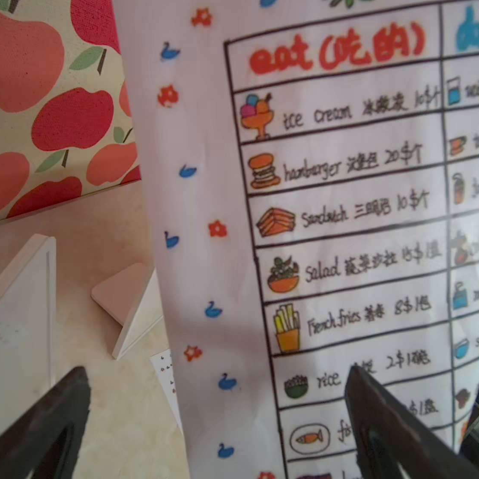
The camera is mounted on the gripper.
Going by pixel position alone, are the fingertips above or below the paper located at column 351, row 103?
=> Below.
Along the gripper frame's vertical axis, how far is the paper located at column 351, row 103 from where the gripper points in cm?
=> Up 8 cm.
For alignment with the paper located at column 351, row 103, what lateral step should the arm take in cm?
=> Right 5 cm.
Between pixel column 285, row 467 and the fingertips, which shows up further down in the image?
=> Pixel column 285, row 467.
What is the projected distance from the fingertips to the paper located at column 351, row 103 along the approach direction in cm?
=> 4 cm.
